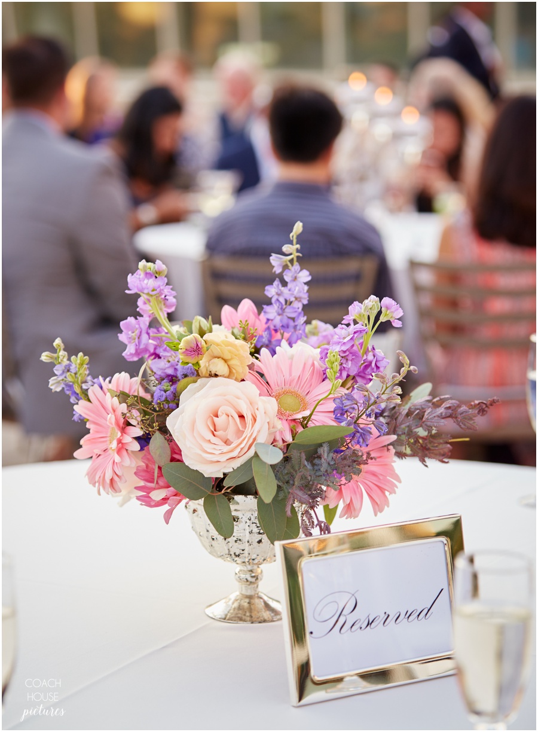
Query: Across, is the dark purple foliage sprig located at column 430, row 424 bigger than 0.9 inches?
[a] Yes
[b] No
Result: a
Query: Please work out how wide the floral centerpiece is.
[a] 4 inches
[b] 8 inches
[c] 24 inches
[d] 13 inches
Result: d
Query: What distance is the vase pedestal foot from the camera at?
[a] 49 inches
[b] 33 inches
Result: a
